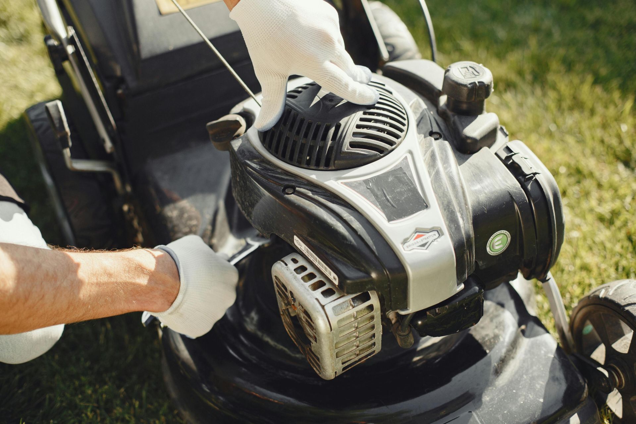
Estimate depth: the black plastic housing at (317, 225). Measure in cm. A rough figure will do. Leave out the unit.

80

Estimate depth: the fuel tank cap at (467, 87). Measure in cm. A rough figure will do. Leave out the unit.

88

Estimate depth: the lawn mower engine. Measure in cm. A rough figure will do. Leave out the unit.

80

